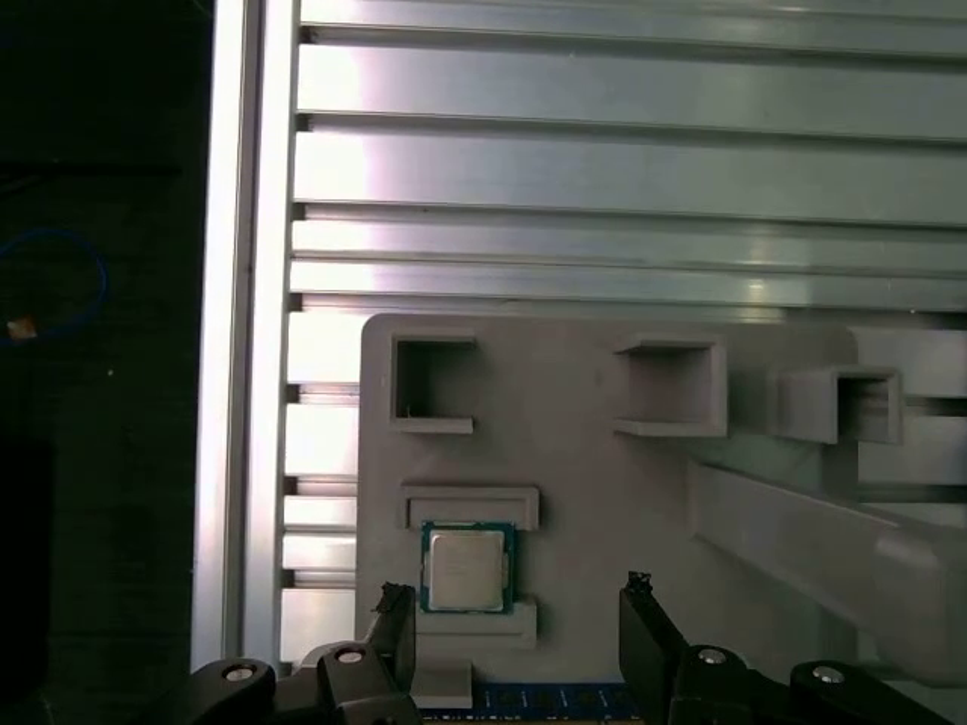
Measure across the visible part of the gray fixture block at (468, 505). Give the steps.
Real size: about 5.6 cm
Endpoints: (399, 505), (538, 507)
Size in the image = sqrt((538 - 399)^2 + (507 - 505)^2) = 139 px
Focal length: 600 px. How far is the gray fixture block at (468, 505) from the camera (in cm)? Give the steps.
Depth = focal length * real size / size in the image = 600 * 5.6 / 139 = 24.2 cm
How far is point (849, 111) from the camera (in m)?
0.272
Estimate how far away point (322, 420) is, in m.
0.259
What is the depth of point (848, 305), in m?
0.269
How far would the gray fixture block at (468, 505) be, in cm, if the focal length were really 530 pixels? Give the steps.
Depth = focal length * real size / size in the image = 530 * 5.6 / 139 = 21.4 cm
